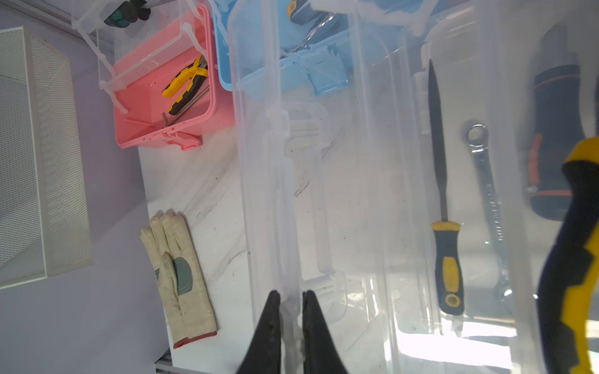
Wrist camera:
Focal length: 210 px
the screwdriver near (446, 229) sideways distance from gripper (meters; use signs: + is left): -0.16
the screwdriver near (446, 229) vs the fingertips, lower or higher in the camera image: higher
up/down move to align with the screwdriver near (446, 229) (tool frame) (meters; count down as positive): 0.05
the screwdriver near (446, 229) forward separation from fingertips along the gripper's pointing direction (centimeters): 12
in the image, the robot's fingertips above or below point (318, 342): above
